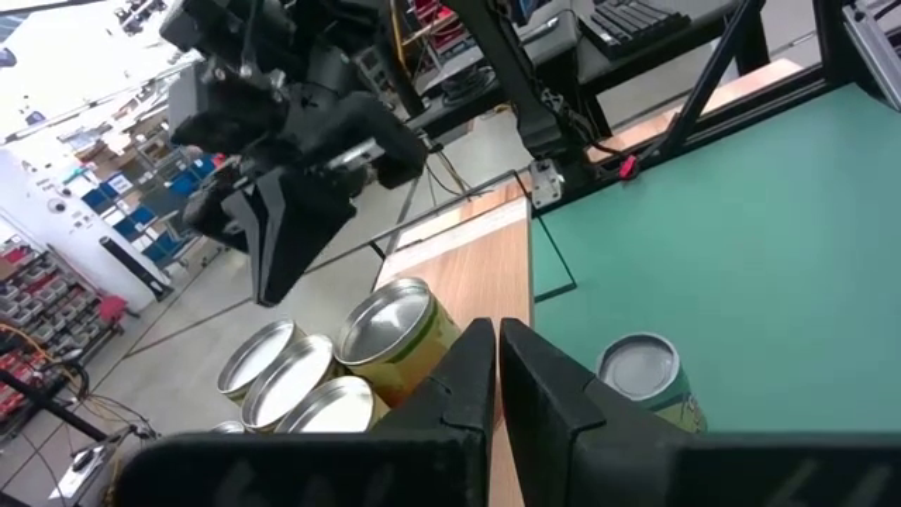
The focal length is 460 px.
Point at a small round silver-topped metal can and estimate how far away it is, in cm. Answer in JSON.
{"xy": [263, 345], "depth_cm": 33.9}
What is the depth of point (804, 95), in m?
0.611
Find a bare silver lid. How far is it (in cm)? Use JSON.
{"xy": [386, 321], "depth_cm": 26.7}
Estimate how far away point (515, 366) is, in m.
0.083
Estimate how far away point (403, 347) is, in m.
0.239
